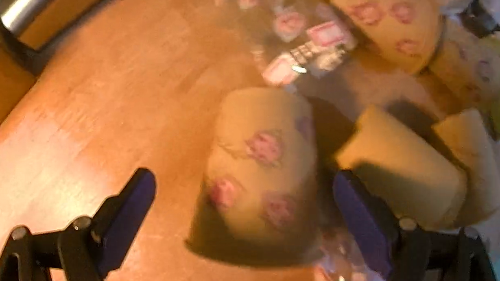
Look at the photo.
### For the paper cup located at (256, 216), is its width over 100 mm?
no

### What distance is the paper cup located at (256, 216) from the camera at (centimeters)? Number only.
9.4

